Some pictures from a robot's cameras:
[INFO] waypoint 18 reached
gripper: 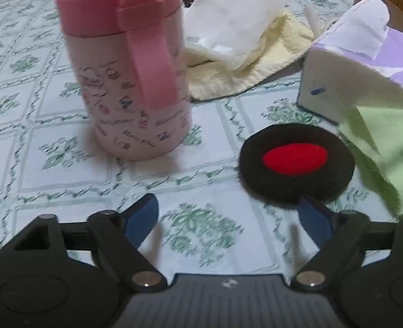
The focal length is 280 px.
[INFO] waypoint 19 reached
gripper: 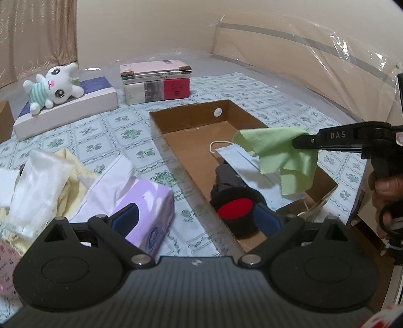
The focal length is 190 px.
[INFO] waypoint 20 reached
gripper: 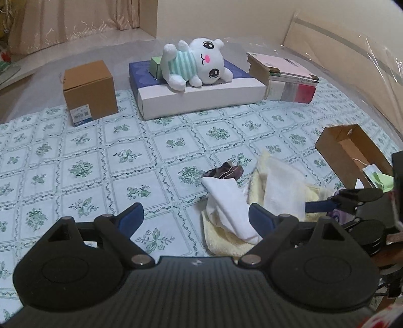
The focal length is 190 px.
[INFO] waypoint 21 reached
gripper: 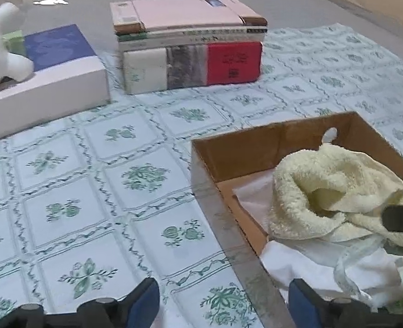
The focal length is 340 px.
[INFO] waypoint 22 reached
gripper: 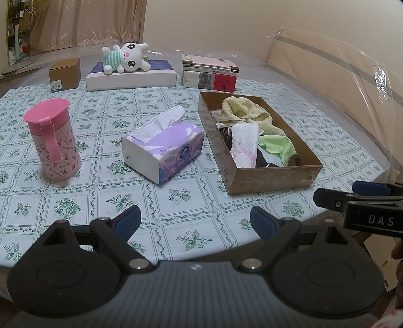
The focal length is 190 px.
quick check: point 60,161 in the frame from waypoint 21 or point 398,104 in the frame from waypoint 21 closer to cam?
point 60,161 in the frame from waypoint 21
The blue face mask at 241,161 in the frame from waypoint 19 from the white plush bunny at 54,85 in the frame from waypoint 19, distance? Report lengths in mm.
537
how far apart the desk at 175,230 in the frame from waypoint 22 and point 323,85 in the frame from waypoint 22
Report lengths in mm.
1479
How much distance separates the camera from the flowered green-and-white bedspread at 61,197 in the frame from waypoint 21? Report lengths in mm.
350
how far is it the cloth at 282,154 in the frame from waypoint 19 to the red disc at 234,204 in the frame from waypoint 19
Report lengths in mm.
98
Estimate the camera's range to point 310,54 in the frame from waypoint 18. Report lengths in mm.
200
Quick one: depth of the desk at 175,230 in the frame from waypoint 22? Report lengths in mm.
280
